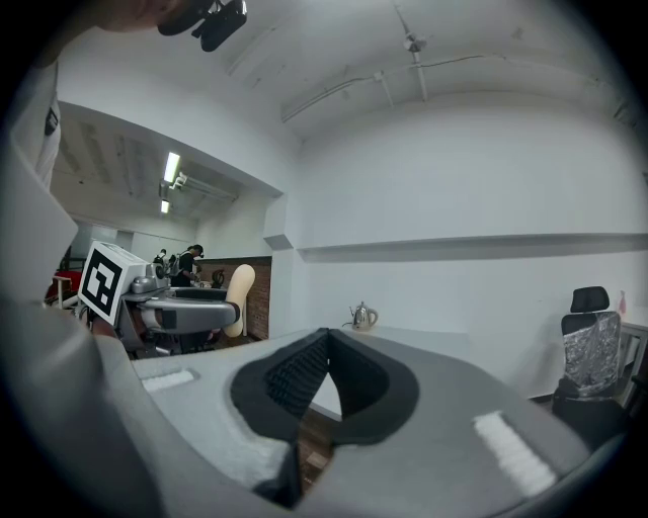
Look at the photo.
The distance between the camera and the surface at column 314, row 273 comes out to 1.7 m.
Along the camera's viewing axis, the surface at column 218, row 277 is 1.7 m out.
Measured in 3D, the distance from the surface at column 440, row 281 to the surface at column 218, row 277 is 2.3 m.
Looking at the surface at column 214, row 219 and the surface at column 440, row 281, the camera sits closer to the surface at column 440, row 281.
